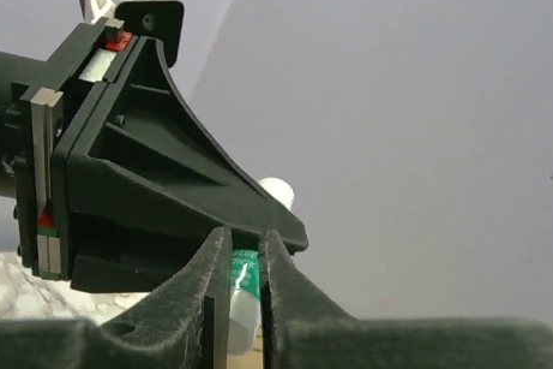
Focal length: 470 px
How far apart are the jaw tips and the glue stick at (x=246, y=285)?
1.4 cm
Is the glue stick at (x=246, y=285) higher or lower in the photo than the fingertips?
lower
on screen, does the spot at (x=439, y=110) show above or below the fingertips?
above
